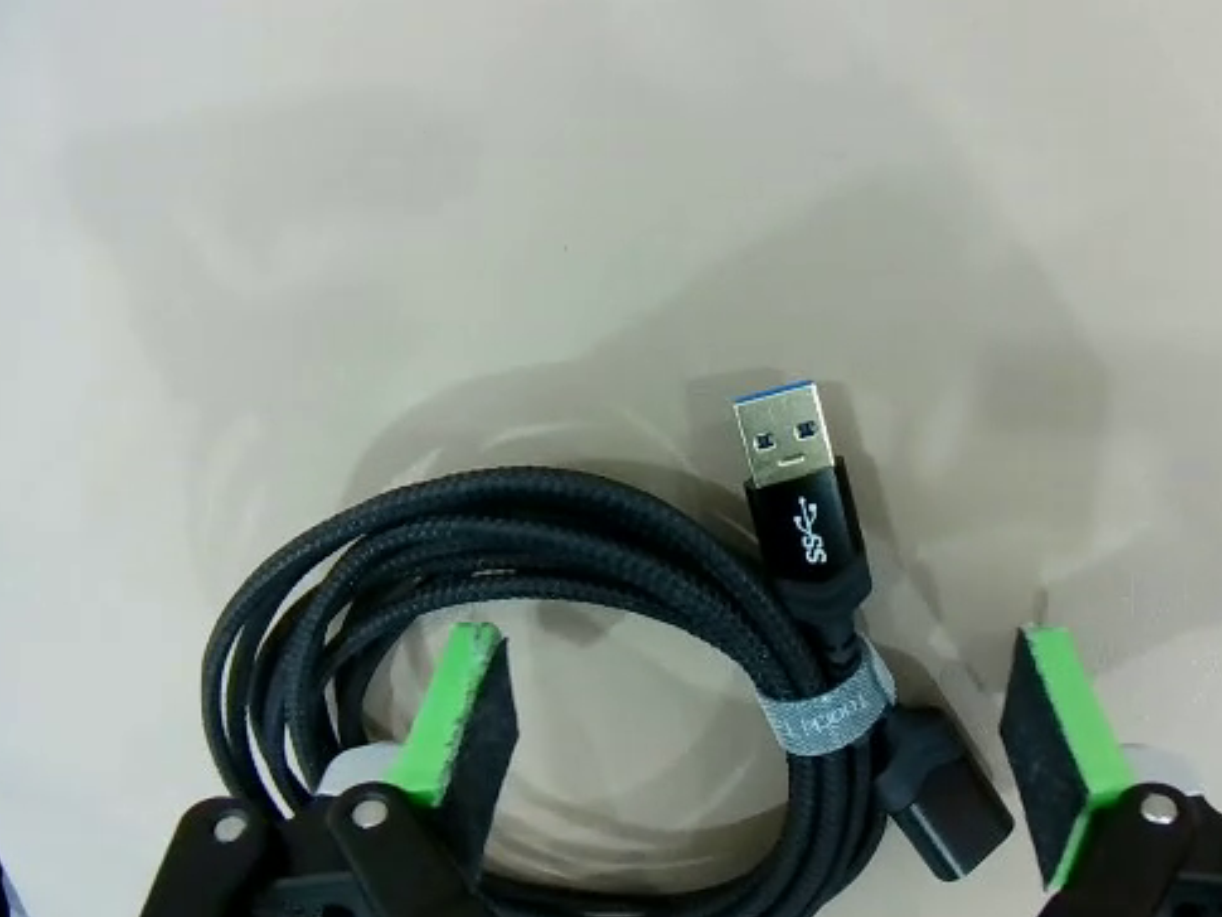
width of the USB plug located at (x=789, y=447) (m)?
~0.014 meters

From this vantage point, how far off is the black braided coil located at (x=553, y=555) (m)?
~0.134 meters

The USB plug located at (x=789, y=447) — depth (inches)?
~5.0 inches

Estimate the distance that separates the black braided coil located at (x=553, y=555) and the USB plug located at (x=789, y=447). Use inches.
~1.5 inches

